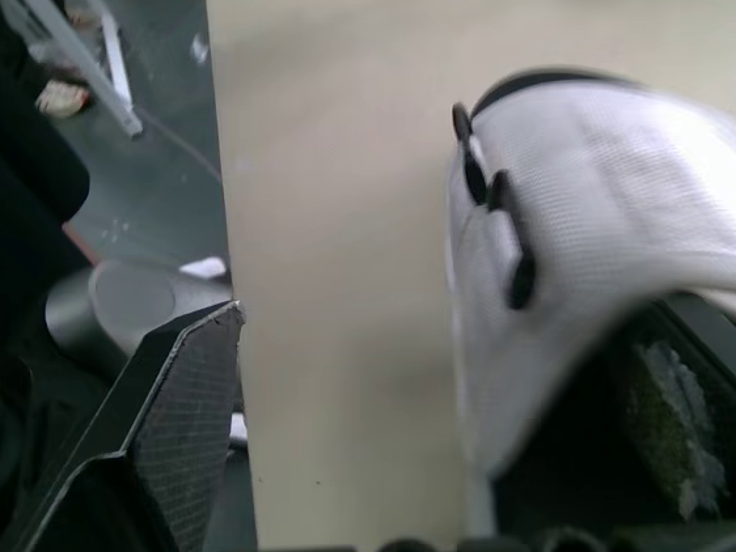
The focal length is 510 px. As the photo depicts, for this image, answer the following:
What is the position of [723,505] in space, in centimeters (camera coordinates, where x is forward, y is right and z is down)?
(6.5, 4.6, 3.0)

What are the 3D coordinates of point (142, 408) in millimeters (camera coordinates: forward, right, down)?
(65, -29, 17)

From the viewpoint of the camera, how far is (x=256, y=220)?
0.707 ft

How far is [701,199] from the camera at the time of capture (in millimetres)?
80

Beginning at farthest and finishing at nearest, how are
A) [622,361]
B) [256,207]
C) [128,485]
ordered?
[256,207] > [622,361] > [128,485]

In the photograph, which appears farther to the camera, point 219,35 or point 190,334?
point 219,35

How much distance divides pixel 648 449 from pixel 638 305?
0.022 m

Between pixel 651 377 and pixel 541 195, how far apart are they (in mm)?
35

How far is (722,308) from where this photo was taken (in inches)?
2.83

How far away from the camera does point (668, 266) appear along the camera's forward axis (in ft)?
0.240

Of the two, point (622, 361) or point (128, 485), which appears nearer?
point (128, 485)

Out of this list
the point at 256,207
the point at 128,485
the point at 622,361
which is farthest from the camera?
the point at 256,207

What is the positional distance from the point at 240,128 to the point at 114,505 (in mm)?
208

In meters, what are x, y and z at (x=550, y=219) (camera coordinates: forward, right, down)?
(0.084, 0.030, -0.009)

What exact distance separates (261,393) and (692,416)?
138mm

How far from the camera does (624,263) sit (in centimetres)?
7.5

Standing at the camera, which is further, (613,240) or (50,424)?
(50,424)

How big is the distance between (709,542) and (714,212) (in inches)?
2.02

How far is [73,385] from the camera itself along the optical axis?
335 mm

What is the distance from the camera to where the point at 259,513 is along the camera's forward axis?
158 millimetres

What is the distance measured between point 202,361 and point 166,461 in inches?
0.75

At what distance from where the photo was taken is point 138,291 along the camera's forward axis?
1.218 feet

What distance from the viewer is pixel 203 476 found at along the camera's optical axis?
3.09 inches
